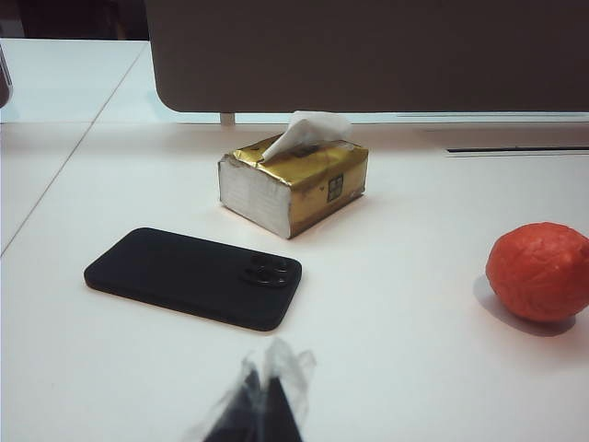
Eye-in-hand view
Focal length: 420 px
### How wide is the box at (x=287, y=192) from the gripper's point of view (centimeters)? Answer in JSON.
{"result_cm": 9.1}

